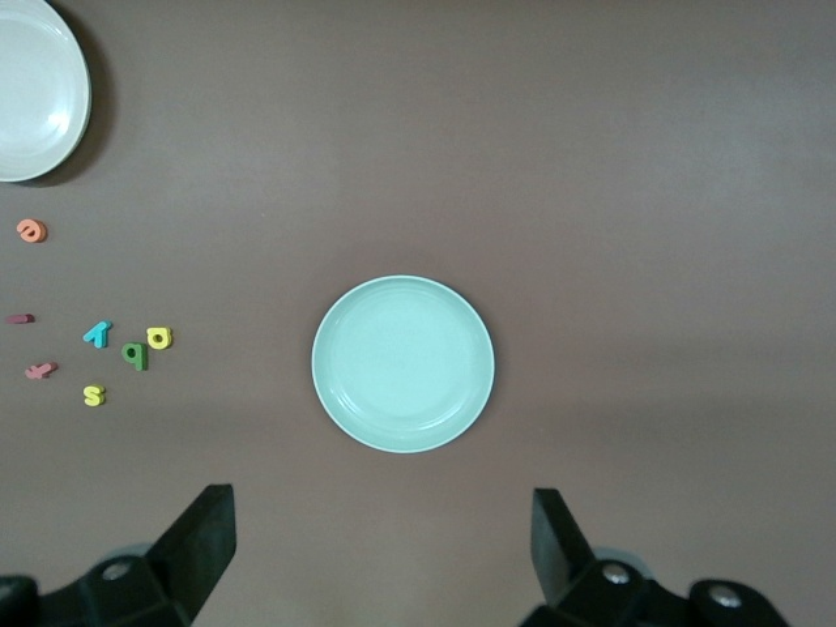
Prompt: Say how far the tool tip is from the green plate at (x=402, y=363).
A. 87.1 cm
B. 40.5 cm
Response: B. 40.5 cm

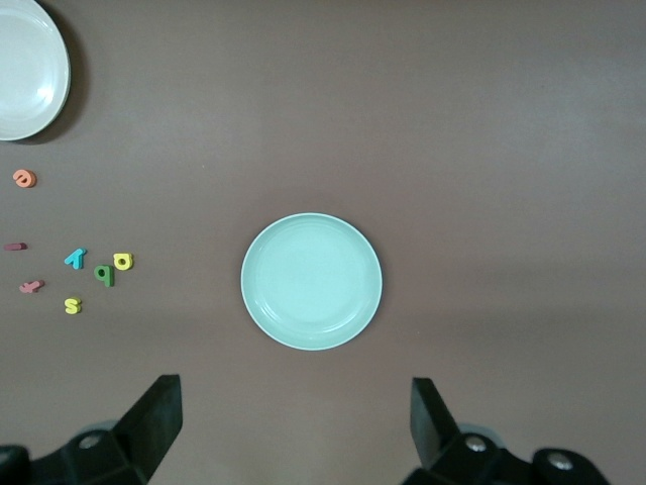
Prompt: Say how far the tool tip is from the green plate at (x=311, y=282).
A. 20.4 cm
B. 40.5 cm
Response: B. 40.5 cm

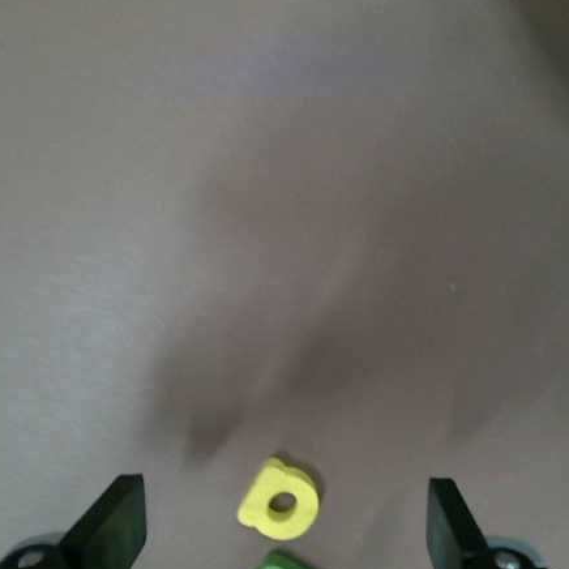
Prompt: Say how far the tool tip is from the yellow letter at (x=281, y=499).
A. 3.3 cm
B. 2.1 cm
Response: B. 2.1 cm

